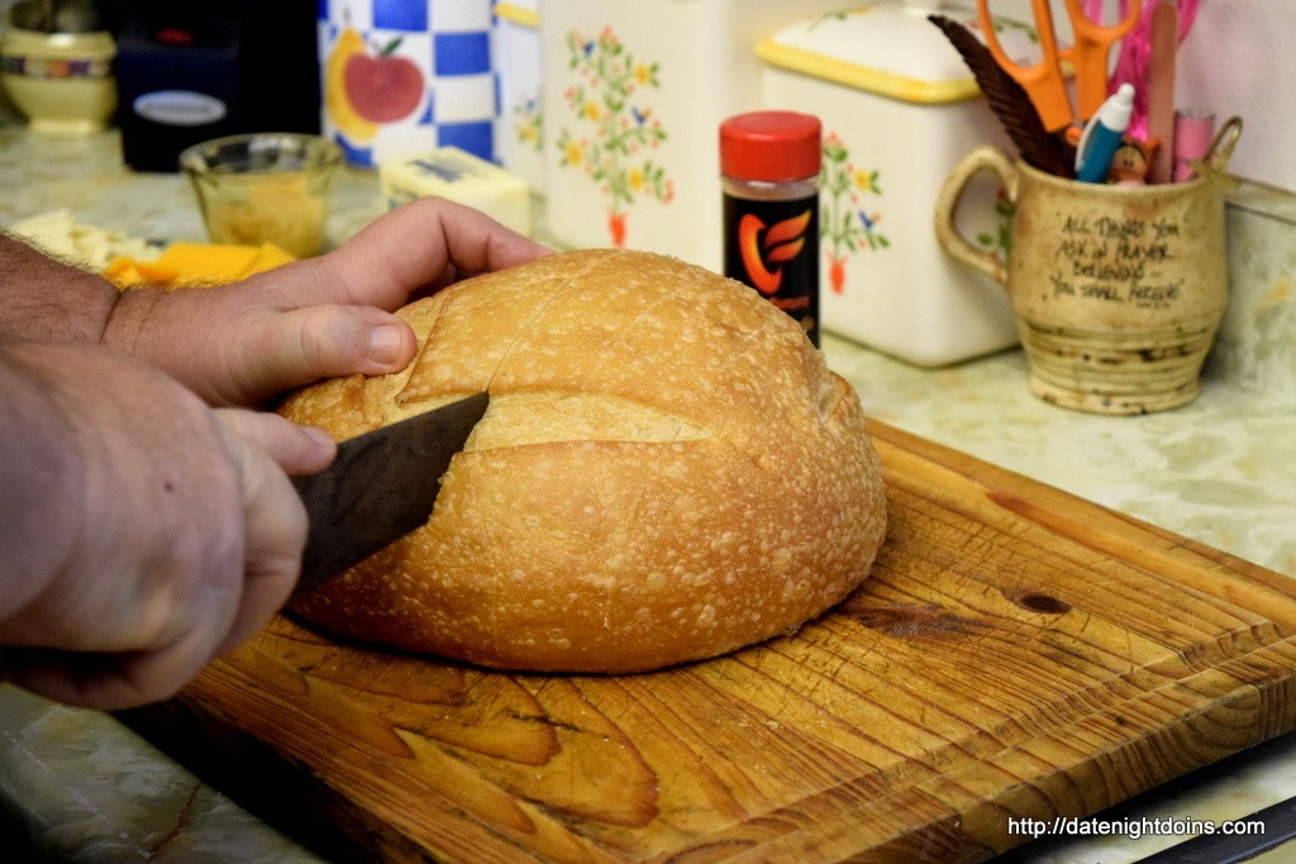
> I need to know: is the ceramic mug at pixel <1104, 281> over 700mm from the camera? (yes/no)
yes
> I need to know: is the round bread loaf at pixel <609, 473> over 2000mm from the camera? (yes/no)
no
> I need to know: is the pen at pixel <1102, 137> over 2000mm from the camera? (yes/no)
no
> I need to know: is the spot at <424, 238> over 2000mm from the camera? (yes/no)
no
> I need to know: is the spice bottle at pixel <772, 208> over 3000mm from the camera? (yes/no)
no
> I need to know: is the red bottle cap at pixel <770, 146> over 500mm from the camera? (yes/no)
yes
